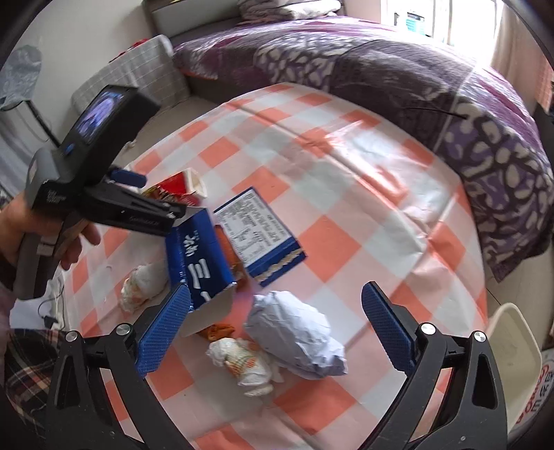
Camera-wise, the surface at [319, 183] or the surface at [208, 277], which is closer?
the surface at [208, 277]
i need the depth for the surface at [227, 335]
17.5 centimeters
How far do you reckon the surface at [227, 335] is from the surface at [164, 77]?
137.9 centimeters
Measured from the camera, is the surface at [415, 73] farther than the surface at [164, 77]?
no
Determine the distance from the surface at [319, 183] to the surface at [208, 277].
16.8 centimeters
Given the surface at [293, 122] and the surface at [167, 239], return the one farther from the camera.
the surface at [293, 122]
